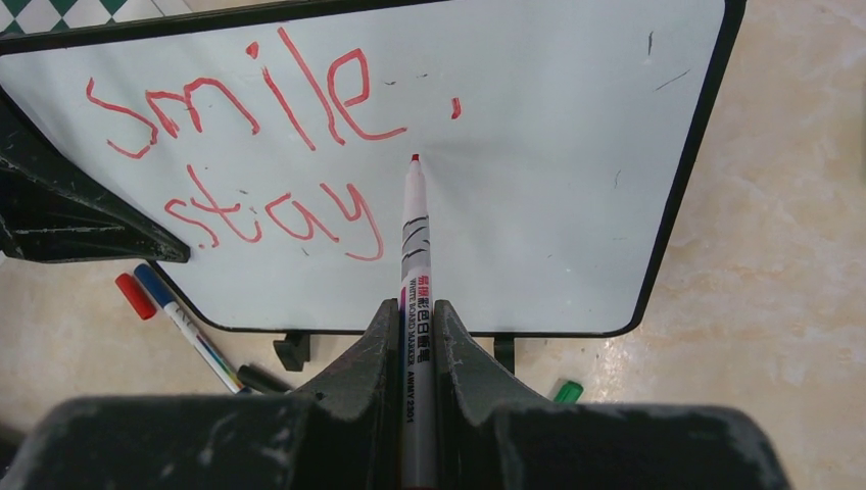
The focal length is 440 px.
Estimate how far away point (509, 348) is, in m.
0.286
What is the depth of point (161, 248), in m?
0.248
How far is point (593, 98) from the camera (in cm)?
15.9
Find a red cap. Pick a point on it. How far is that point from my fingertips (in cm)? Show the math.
Where the fingertips would meet: at (421, 308), depth ~ 14.9 cm
Red cap: at (136, 296), depth ~ 35.9 cm
Ahead = object depth - fingertip depth = 35.9 - 14.9 = 21.0 cm
Right of the fingertips ~ -24.0 cm
Down from the fingertips ~ 2.0 cm
Total distance = sqrt(ahead**2 + right**2 + down**2) = sqrt(21.0**2 + (-24.0)**2 + 2.0**2) = 32.0 cm
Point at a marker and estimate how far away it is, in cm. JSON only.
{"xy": [416, 300], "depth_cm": 12.9}
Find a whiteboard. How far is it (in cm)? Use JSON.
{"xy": [536, 94], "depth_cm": 16.1}
